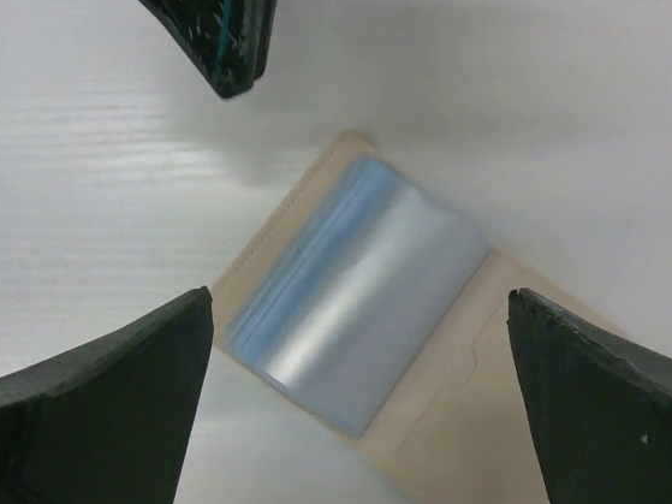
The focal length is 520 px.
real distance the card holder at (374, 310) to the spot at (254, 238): 5.9 cm
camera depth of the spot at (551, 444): 11.3 cm
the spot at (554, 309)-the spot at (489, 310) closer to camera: the spot at (554, 309)
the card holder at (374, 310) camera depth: 22.0 cm
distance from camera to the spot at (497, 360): 22.4 cm
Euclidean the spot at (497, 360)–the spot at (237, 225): 12.5 cm
